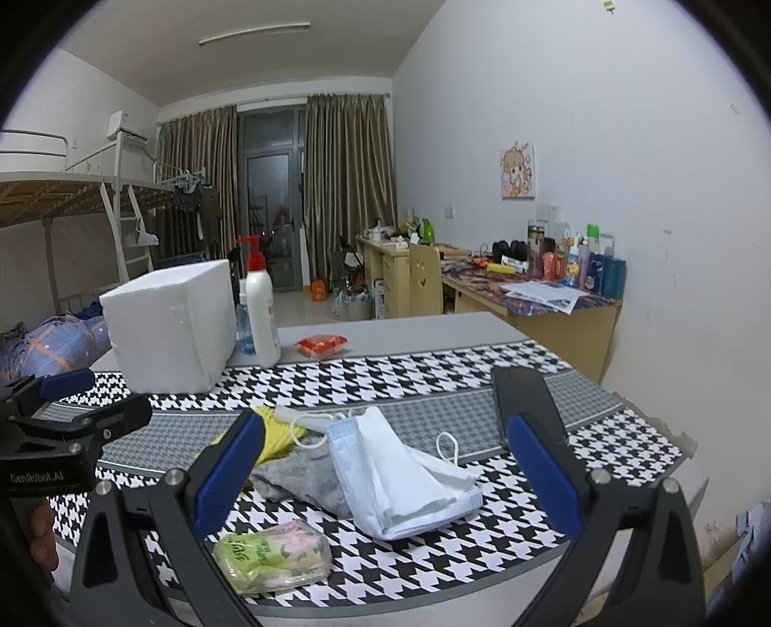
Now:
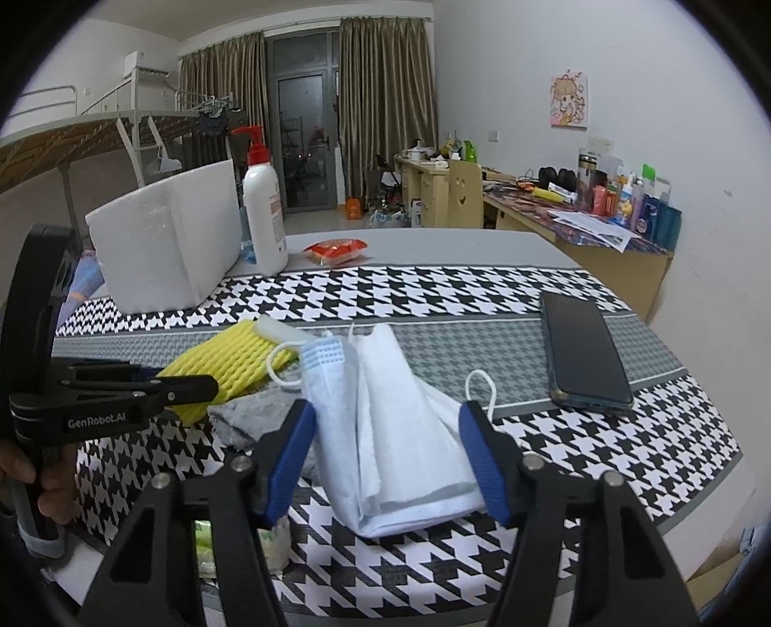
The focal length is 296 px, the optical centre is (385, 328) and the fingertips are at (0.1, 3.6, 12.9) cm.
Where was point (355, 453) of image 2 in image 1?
[372, 487]
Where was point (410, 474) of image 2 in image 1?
[407, 497]
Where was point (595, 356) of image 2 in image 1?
[536, 411]
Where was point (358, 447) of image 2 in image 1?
[373, 484]
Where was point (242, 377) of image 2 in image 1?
[270, 447]
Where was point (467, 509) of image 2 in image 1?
[449, 518]
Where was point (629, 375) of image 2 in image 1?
[566, 420]
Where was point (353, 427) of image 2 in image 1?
[368, 473]
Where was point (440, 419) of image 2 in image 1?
[421, 464]
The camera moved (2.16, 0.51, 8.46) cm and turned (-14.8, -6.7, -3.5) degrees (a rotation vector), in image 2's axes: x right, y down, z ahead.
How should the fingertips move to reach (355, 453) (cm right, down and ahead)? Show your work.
Same point in image 1: (372, 487)
Lens distortion: too large to triangulate
Estimated depth ≈ 11.1 cm
Right of the camera ≈ -1.2 cm
Down from the camera ≈ 5.0 cm
Offset = (right, down, depth) − fingertips = (-1.2, 5.0, 11.1) − (0.1, 3.6, 12.9) = (-1.3, 1.4, -1.8) cm
Between the fingers? yes
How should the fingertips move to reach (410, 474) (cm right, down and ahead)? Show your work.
Same point in image 1: (407, 497)
Lens distortion: too large to triangulate
Estimated depth ≈ 11.4 cm
Right of the camera ≈ 1.1 cm
Down from the camera ≈ 6.2 cm
Offset = (right, down, depth) − fingertips = (1.1, 6.2, 11.4) − (0.1, 3.6, 12.9) = (1.0, 2.6, -1.5) cm
Between the fingers? no
